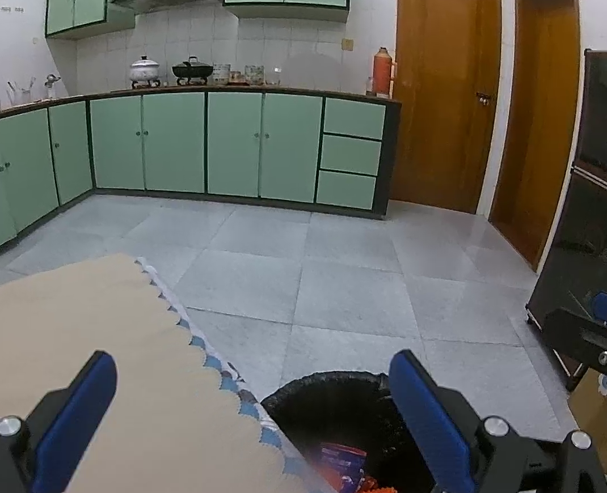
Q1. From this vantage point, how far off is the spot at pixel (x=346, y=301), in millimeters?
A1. 1429 mm

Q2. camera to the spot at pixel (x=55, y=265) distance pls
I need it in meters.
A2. 1.413 m

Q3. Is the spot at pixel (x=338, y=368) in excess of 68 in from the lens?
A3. no

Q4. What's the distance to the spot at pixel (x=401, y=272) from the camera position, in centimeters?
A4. 171.1 cm

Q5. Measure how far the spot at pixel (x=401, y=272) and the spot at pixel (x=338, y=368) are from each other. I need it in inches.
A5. 30.9 in

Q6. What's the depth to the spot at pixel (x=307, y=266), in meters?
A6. 1.671 m

